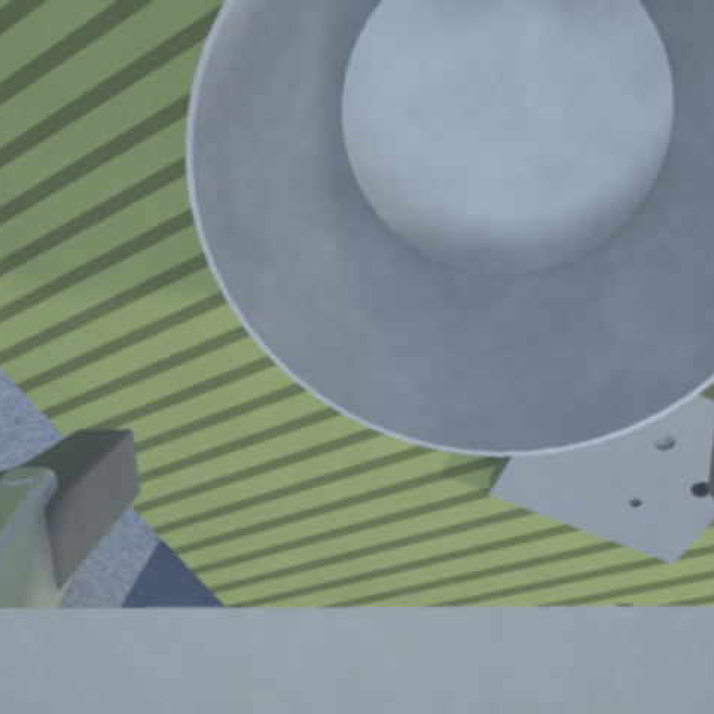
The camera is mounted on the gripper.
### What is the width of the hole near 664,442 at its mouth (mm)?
12 mm

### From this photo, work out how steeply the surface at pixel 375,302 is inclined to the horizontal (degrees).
73°

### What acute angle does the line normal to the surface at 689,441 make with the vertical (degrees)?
0°

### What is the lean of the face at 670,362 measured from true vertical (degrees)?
4°

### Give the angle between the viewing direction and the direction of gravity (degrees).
37°

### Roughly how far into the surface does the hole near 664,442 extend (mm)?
3 mm

